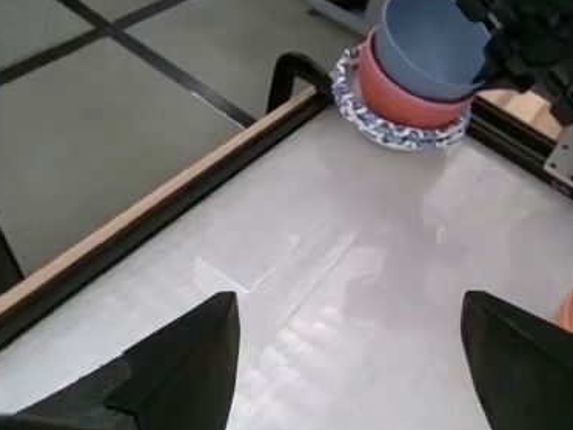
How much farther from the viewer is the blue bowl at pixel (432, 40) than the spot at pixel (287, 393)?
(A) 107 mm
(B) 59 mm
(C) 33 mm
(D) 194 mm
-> (D)
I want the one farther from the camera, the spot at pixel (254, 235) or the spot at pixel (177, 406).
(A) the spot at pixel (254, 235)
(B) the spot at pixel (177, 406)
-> (A)
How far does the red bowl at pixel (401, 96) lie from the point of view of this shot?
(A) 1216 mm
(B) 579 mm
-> (B)
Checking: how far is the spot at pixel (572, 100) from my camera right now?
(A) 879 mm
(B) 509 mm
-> (B)
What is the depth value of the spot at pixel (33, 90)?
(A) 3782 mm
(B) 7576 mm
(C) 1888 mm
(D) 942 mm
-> (C)
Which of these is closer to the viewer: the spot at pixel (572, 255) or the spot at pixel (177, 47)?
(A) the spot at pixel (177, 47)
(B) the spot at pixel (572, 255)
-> (B)
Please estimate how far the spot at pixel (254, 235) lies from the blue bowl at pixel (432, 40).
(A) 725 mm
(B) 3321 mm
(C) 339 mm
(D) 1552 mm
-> (C)
